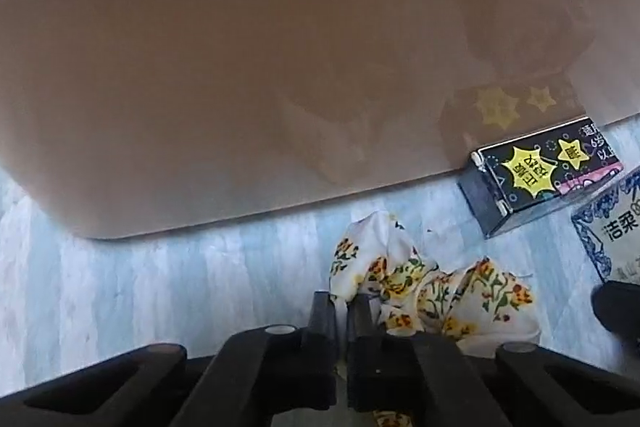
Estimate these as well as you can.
the depth at the small black box at (512, 182)? -> ~16.0 cm.
I'm curious how wide the small black box at (512, 182) is. -> ~2.5 cm.
Say how far the yellow-flowered white cloth at (483, 306) is from the small black box at (512, 182). -> ~4.4 cm.
Depth reading at the tan plastic basket at (165, 51)? -> ~8.5 cm.
